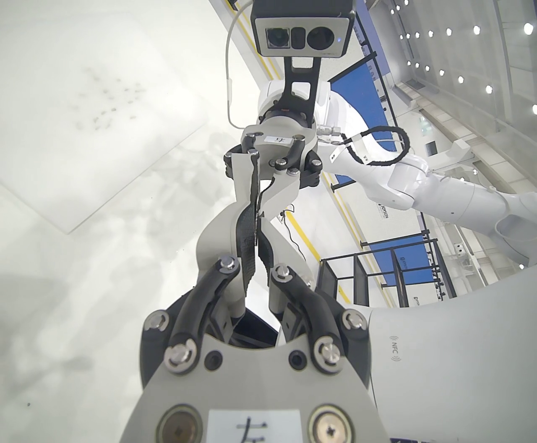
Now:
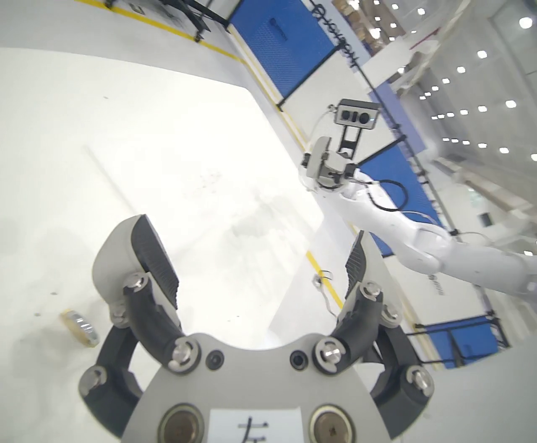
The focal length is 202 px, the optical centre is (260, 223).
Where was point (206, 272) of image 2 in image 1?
[140, 242]
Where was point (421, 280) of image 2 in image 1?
[370, 205]
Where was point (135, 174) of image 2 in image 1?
out of view
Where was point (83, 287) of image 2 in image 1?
out of view
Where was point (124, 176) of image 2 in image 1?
out of view
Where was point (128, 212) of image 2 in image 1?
out of view
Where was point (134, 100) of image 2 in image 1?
out of view
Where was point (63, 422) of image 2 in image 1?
out of view
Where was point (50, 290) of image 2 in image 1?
out of view
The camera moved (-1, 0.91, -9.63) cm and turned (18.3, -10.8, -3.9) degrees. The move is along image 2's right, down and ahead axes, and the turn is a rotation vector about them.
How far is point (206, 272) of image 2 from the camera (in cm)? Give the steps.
In image 1: (140, 242)
Lens distortion: small
Without the rotation = (140, 242) rotated by (-18.3, 10.8, 3.9) degrees = (177, 299)
Disparity in x = 177 - 206 = -29 px
Pixels from centre = 177 - 260 = -83 px
Depth = (focal length × move right - pixels from centre × move ahead) / disparity = (202 × (-1) - (-83) × (-9.63)) / (-29) = (-202 - 799.29) / (-29) = -1001.29 / (-29) = 34.5 cm
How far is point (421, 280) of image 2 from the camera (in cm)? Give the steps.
In image 1: (370, 205)
Lens distortion: too large to triangulate
Depth by eye ≈ 345.9 cm
